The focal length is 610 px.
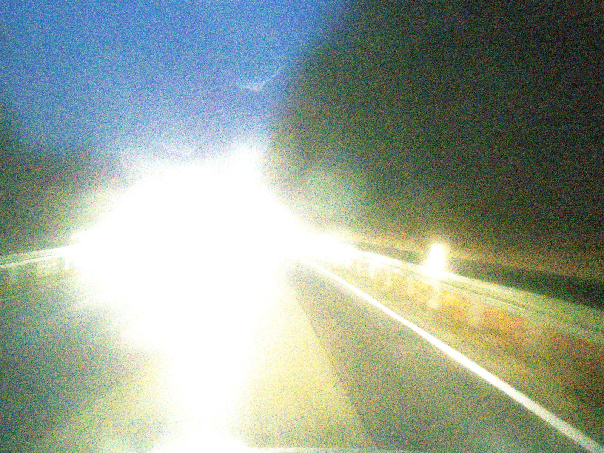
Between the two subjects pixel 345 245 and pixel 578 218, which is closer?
pixel 578 218

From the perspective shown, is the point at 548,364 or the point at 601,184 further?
the point at 601,184

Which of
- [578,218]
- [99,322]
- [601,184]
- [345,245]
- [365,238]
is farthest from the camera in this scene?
[345,245]

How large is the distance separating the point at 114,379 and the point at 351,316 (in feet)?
16.6

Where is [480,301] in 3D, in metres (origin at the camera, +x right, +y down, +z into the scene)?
(2.69, 1.07, 9.28)

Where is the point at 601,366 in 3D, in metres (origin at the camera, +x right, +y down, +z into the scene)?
(3.08, 1.38, 6.35)

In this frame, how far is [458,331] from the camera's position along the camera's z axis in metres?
8.34

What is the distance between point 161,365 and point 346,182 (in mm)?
40555

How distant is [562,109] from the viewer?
15.0 metres

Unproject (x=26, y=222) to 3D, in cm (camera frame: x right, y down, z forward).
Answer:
(-2411, -33, 5277)

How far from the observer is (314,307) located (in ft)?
36.1

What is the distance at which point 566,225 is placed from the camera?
1019cm

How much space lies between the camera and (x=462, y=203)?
59.0 feet

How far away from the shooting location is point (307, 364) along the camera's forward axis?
6.72 metres

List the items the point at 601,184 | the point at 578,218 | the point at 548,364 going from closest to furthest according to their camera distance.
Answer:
the point at 548,364 < the point at 578,218 < the point at 601,184

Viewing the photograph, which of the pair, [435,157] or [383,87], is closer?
[435,157]

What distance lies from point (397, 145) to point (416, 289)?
54.2 feet

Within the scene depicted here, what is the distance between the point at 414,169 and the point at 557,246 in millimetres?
19156

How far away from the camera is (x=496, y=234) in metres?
12.7

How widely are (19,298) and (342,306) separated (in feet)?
21.7

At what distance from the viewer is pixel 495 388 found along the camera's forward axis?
606 centimetres

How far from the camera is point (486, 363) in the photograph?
672cm

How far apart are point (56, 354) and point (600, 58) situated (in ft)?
39.1
